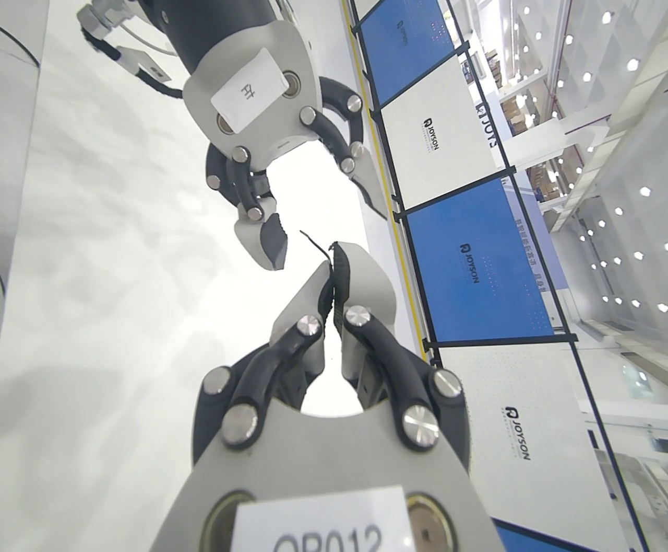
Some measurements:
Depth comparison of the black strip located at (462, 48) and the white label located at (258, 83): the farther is the black strip.
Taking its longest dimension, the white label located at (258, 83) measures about 3.9 cm.
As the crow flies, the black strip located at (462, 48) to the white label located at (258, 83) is 310.5 cm.
